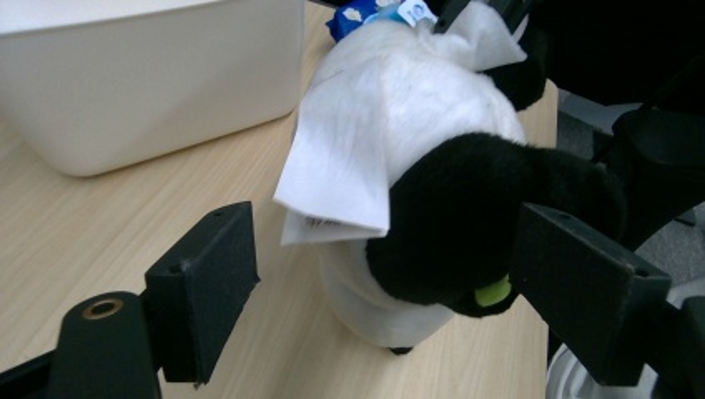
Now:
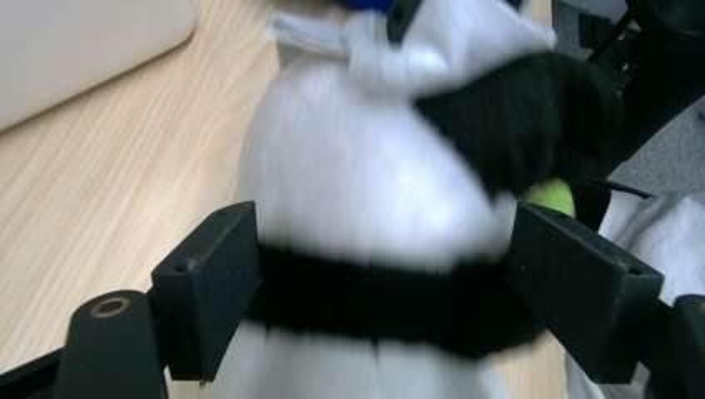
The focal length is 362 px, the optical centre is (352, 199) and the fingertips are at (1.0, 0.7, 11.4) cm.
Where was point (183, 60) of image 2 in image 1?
[283, 127]
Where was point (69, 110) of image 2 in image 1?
[201, 149]
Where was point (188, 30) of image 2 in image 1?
[291, 108]
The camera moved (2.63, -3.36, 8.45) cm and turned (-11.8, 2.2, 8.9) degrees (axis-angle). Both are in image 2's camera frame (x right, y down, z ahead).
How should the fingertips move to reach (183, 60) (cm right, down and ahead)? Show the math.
In image 1: (283, 127)
Lens distortion: small
Without the rotation = (283, 127) rotated by (11.8, -2.2, -8.9) degrees = (247, 58)
Parallax in x = 247 - 183 = 64 px
Pixels from centre = 247 - 352 = -105 px
Depth = (focal length · move right - pixels from centre · move ahead) / parallax = (362 · 2.63 - (-105) · 8.45) / 64 = (952.06 - (-887.25)) / 64 = 1839.31 / 64 = 28.7 cm
Right of the camera ≈ -13.6 cm
Down from the camera ≈ -11.2 cm
From the fingertips = (right, down, depth) - fingertips = (-13.6, -11.2, 28.7) - (1.0, 0.7, 11.4) = (-14.6, -11.9, 17.3) cm
Would the fingertips close on that exact spot? no
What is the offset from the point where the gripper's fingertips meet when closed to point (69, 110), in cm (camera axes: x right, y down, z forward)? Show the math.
In image 1: (201, 149)
Lens distortion: small
Without the rotation = (201, 149) rotated by (11.8, -2.2, -8.9) degrees = (165, 96)
Parallax in x = 165 - 69 = 96 px
Pixels from centre = 165 - 352 = -187 px
Depth = (focal length · move right - pixels from centre · move ahead) / parallax = (362 · 2.63 - (-187) · 8.45) / 96 = (952.06 - (-1580.15)) / 96 = 2532.21 / 96 = 26.4 cm
Right of the camera ≈ -20.9 cm
Down from the camera ≈ -6.6 cm
From the fingertips = (right, down, depth) - fingertips = (-20.9, -6.6, 26.4) - (1.0, 0.7, 11.4) = (-21.9, -7.3, 15.0) cm
Would the fingertips close on that exact spot? no
